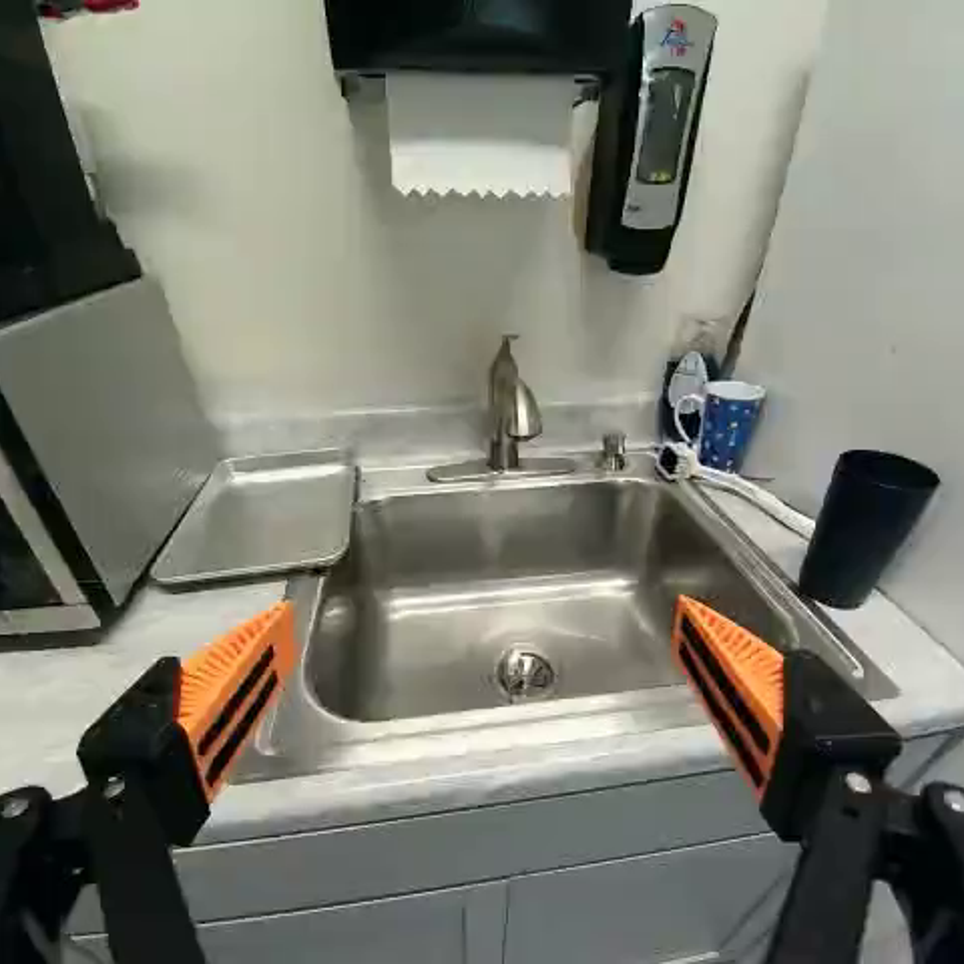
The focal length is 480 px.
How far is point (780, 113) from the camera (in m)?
0.689
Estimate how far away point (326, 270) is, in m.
0.719
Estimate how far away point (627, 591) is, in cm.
85.5
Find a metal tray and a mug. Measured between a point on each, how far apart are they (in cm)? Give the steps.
Metal tray: pixel (260, 519), depth ~ 71.1 cm
Mug: pixel (728, 428), depth ~ 76.5 cm
Offset across the image ~ 73.7 cm
Depth offset = 76.5 - 71.1 = 5.4 cm
Distance = sqrt(offset across the image**2 + depth offset**2) = sqrt(73.7**2 + 5.4**2) = 73.9 cm
